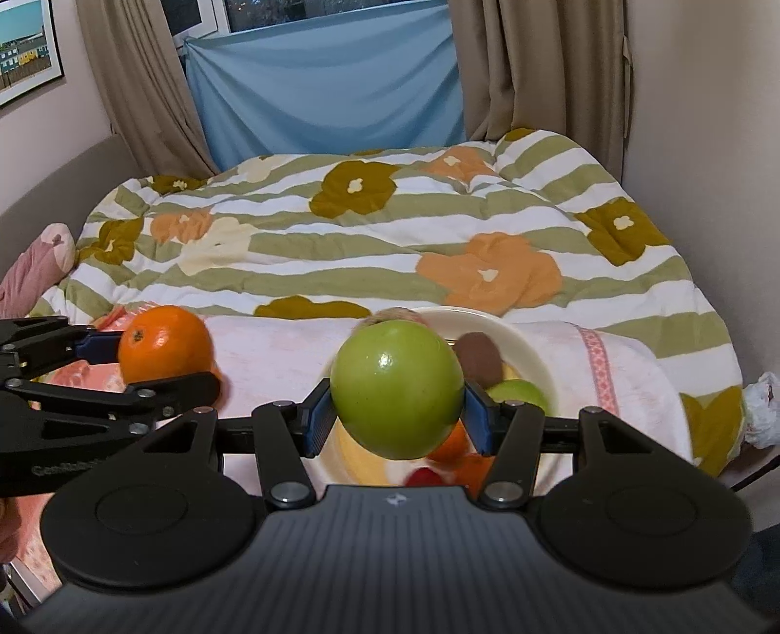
Scanning the photo from the right edge inward, does the green apple show up earlier than the orange at column 165, row 344?
A) no
B) yes
Answer: B) yes
Suppose a pointer is wrongly resting on the orange at column 165, row 344 instead of the green apple. To fix it, should it slide left or right in the picture?
A) left
B) right
Answer: B) right
